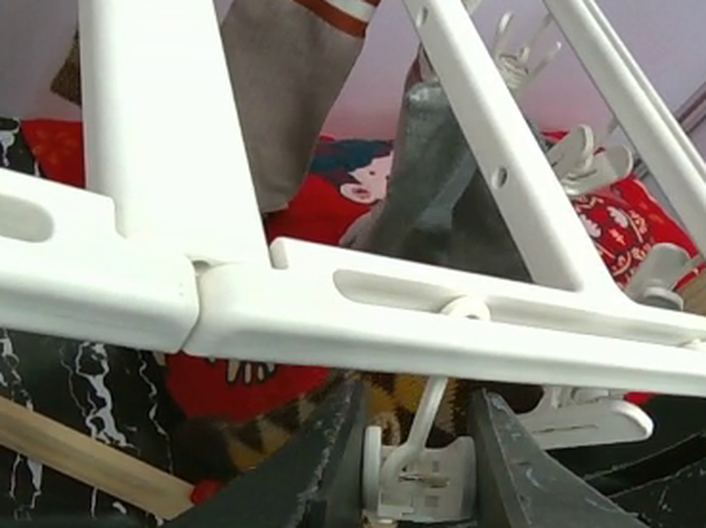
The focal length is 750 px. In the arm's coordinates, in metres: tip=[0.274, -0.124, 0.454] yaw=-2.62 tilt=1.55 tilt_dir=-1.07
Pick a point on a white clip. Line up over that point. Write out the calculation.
White clip: pixel (414, 481)
Spot straight below the gripper: (425, 407)
Gap right in the image ≈ 0.001 m
Gap up in the image ≈ -0.013 m
Image right, in the arm's axes = (cos(yaw), sin(yaw)) = (cos(-2.62), sin(-2.62)) = (-0.867, -0.498)
Image up, in the arm's axes = (-sin(yaw), cos(yaw)) = (0.498, -0.867)
Move = gap right · image right + gap up · image up = 0.001 · (-0.867, -0.498) + (-0.013) · (0.498, -0.867) = (-0.007, 0.011) m
Goal = tip + move = (0.274, -0.124) + (-0.007, 0.011) = (0.267, -0.113) m
Distance to move = √((-0.007)² + 0.011²) = 0.013 m
Already lined up (within 0.02 m)? 0.013 < 0.02, so yes
